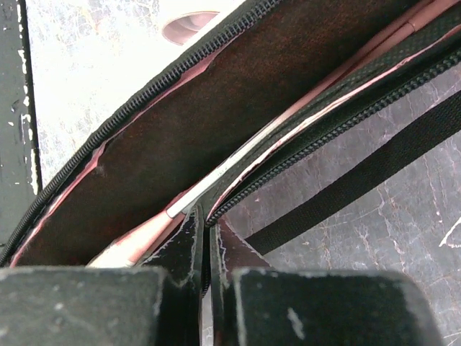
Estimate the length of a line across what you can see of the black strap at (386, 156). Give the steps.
True size ≈ 2.6 cm
Opposite edges: (380, 147), (396, 172)
Size in the image = √((396 - 380)² + (172 - 147)²) = 30 px
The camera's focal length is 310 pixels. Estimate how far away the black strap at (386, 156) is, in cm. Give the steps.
Distance = focal length · true size / size in the image = 310 · 2.6 / 30 = 26.9 cm
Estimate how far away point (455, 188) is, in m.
0.258
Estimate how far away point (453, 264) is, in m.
0.261
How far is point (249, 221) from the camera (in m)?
0.286
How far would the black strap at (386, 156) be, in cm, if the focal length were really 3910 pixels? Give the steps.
Distance = focal length · true size / size in the image = 3910 · 2.6 / 30 = 338.9 cm
